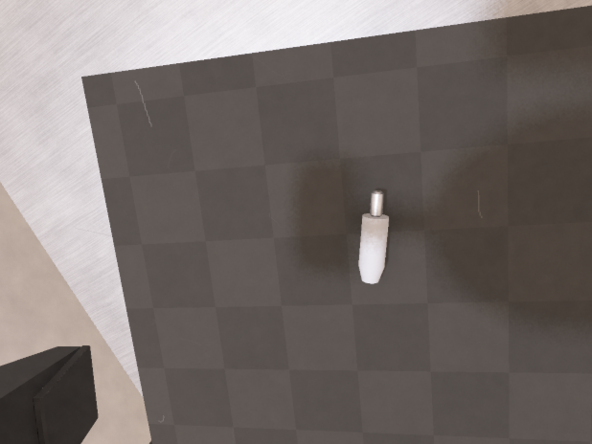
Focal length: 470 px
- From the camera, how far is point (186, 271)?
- Roughly 23.7 centimeters.
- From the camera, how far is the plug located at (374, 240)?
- Roughly 20.2 centimeters.
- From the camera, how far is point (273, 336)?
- Roughly 23.5 centimeters.
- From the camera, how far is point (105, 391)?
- Roughly 68.5 centimeters.
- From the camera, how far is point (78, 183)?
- Roughly 23.9 centimeters.
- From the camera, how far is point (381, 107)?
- Roughly 20.0 centimeters.
